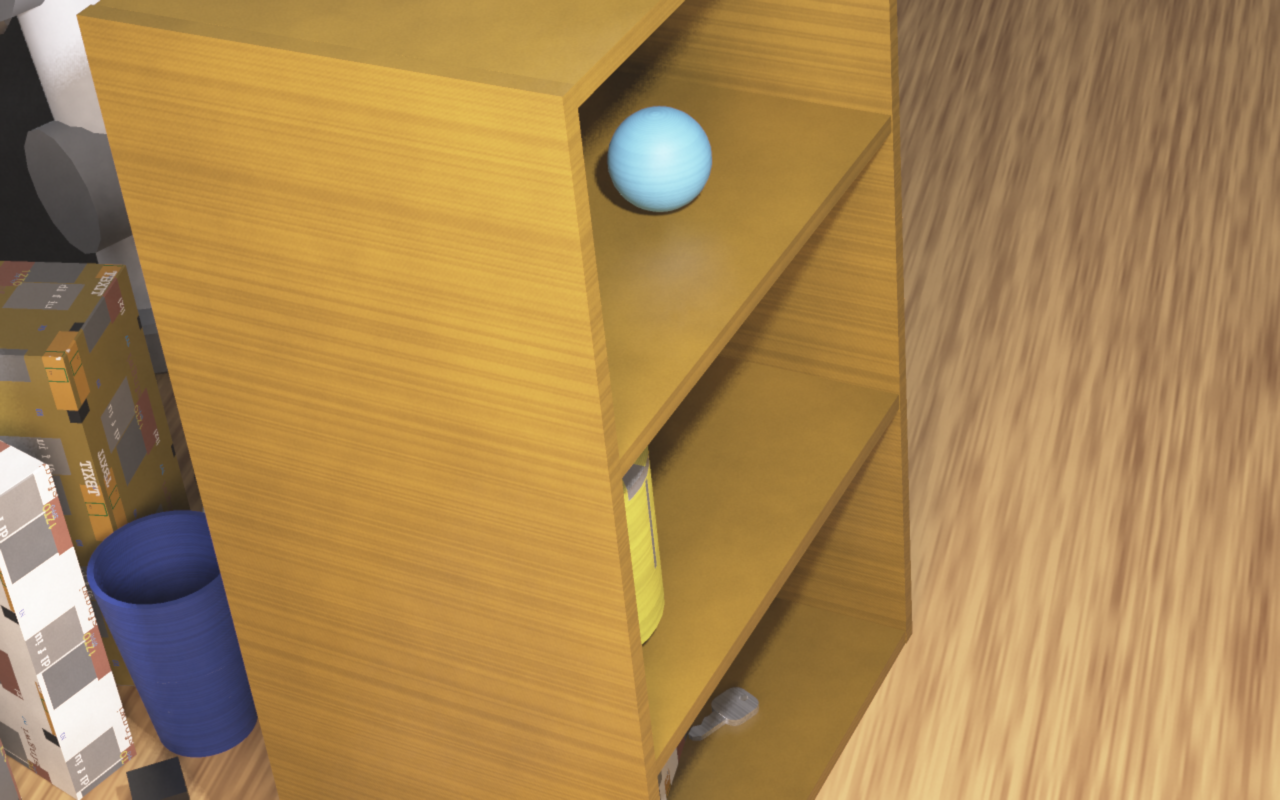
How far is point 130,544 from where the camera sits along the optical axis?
1.051m

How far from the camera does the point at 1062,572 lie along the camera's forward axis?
3.668 ft

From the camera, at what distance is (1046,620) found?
3.581ft

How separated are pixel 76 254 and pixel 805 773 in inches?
60.82

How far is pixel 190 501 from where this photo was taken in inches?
48.30

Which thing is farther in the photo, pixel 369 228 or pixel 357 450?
pixel 357 450

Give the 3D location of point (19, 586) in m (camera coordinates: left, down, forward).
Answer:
(0.267, 0.080, 0.979)

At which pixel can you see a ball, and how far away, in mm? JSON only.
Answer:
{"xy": [659, 159], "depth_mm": 847}

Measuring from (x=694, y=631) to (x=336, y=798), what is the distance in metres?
0.167

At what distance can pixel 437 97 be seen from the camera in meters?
0.684

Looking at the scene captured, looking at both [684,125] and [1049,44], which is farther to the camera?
[1049,44]

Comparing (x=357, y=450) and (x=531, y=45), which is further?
(x=357, y=450)

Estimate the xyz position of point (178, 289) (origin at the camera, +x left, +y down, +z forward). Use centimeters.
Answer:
(16.0, -3.8, 79.1)

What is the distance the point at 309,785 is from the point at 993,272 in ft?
1.897

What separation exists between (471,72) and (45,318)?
0.407m

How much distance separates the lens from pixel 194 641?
1018 millimetres

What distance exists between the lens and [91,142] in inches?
49.32

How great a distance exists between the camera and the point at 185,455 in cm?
126.1
